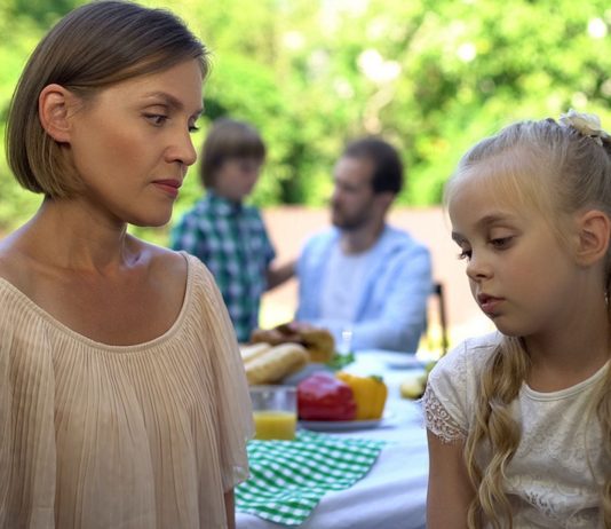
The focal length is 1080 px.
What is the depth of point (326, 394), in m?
2.633
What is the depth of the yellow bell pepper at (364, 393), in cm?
266.6
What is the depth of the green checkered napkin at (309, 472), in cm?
221.9
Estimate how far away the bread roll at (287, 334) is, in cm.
326.0
